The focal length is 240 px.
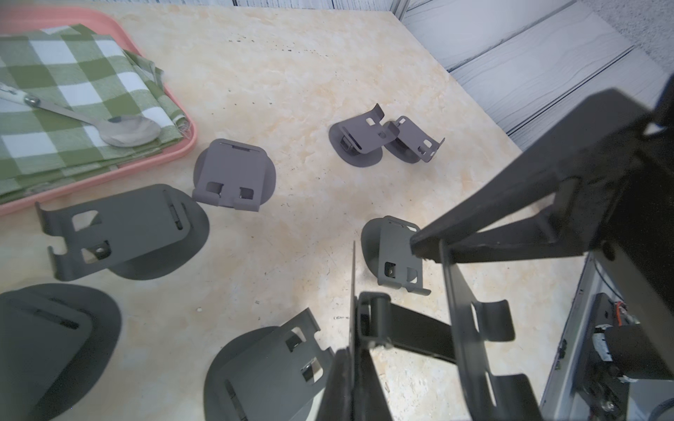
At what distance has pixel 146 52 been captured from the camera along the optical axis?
290 millimetres

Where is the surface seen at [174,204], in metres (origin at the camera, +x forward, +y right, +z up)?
(0.206, -0.149, 0.016)

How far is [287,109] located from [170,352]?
0.292 m

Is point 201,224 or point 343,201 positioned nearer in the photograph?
point 201,224

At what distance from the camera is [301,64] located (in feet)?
1.284

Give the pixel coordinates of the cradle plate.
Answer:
(470,328)

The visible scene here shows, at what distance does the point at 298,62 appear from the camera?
391 mm

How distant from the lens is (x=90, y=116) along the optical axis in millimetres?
217

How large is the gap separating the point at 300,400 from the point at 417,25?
795 mm

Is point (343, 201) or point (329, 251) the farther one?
point (343, 201)

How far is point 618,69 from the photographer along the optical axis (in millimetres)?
431

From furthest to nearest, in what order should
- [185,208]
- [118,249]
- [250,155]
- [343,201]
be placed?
[343,201] → [250,155] → [185,208] → [118,249]

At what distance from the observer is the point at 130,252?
180 mm

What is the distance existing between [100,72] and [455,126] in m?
0.532

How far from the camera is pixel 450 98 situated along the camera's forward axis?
0.535 metres

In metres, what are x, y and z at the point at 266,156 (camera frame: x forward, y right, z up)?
(0.263, -0.087, 0.069)

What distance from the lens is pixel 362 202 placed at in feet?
1.007

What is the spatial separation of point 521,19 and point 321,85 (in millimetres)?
459
